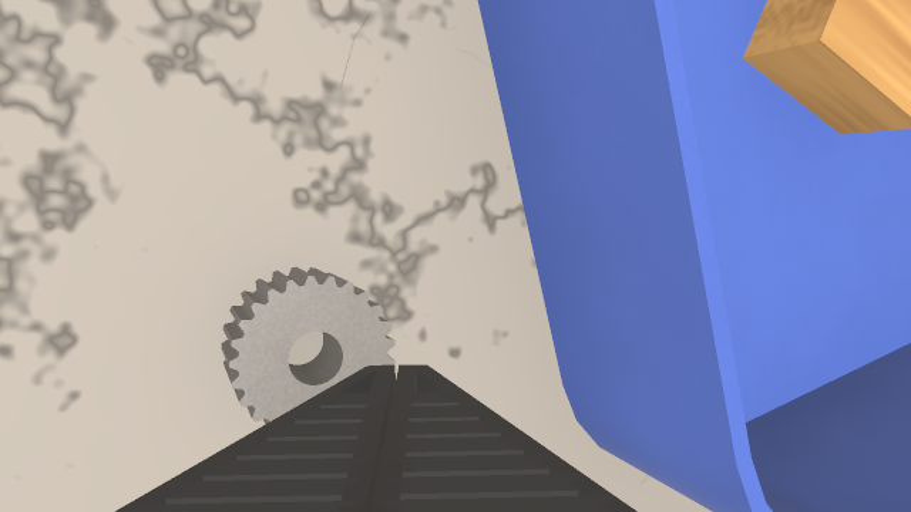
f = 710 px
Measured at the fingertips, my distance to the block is 5.8 in.
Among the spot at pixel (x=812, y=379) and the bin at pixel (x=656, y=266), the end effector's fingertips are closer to the bin.
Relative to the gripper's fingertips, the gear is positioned 0.9 in to the left, 0.0 in up and 1.1 in forward.
